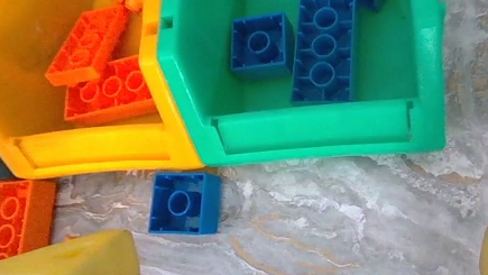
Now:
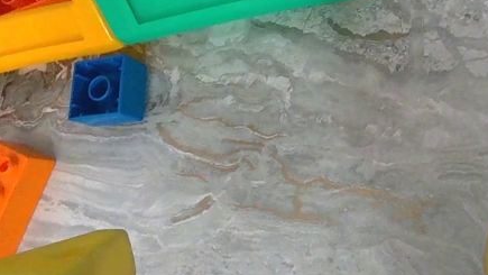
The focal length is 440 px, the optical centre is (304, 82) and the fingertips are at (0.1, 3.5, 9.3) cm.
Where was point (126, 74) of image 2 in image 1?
[207, 194]
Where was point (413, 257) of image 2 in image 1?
out of view
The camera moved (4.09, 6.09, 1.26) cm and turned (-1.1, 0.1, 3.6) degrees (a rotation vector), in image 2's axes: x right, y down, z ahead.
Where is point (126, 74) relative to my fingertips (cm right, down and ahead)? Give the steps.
Same point in image 1: (207, 194)
Lens distortion: small
Corrected for the turn = (207, 194) rotated by (1.1, -0.1, -3.6) degrees = (214, 191)
Shift in y = 191 - 74 = 117 px
Pixels from centre = 191 - 82 = 109 px
Depth = (focal length * move down - pixels from centre * move ahead) / shift = (440 * 6.09 - 109 * 1.26) / 117 = (2679.6 - 137.34) / 117 = 2542.26 / 117 = 21.7 cm
Right of the camera = (x - centre x) * depth / focal length = (126 - 304) * 21.7 / 440 = -8.8 cm
Down from the camera = (y - centre y) * depth / focal length = (74 - 82) * 21.7 / 440 = -0.4 cm
From the fingertips = (right, down, depth) - fingertips = (-8.8, -0.4, 21.7) - (0.1, 3.5, 9.3) = (-8.9, -3.9, 12.4) cm
Is that point where the fingertips would close? no
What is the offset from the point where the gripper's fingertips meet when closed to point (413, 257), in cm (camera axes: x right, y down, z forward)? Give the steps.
Same point in image 1: out of view, so can't triangulate
Depth by eye: about 17.7 cm
Right of the camera = (x - centre x) * depth / focal length = (413 - 304) * 17.7 / 440 = 4.4 cm
Down from the camera = (y - centre y) * depth / focal length = (257 - 82) * 17.7 / 440 = 7.0 cm
From the fingertips = (right, down, depth) - fingertips = (4.4, 7.0, 17.7) - (0.1, 3.5, 9.3) = (4.3, 3.5, 8.4) cm
Is that point where the fingertips would close? no
